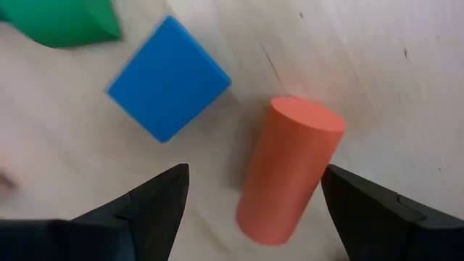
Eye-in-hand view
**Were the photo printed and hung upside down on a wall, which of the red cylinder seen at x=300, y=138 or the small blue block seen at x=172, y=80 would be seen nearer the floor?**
the small blue block

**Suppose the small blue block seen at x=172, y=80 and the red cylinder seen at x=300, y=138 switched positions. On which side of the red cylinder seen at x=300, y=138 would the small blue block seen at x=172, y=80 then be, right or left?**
right

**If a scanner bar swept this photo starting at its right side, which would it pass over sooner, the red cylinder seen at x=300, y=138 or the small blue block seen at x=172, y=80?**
the red cylinder

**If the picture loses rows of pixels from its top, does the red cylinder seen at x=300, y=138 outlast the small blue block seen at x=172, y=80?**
yes

